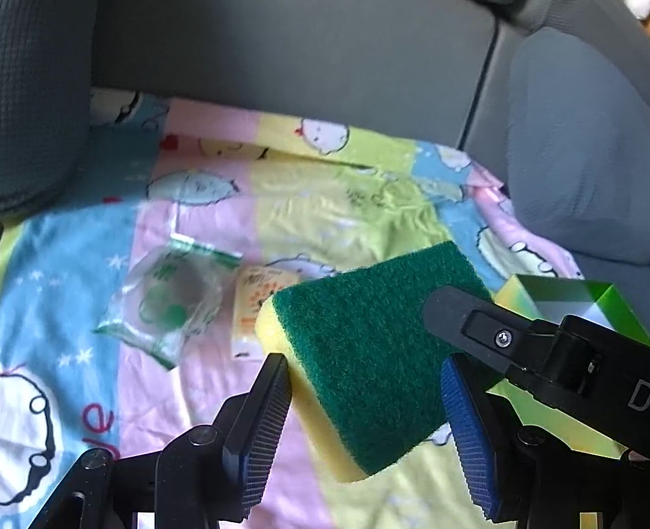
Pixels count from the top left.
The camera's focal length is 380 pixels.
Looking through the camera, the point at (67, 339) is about 23 cm away.
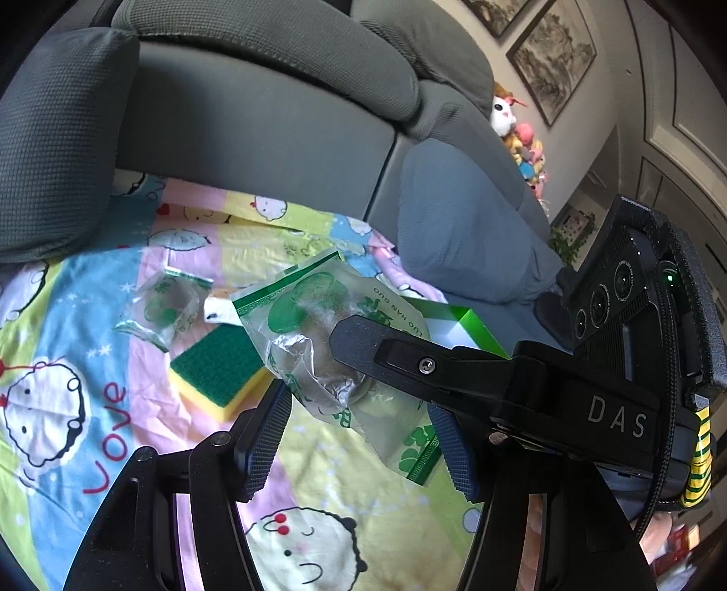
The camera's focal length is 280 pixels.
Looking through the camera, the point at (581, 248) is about 349 cm away.
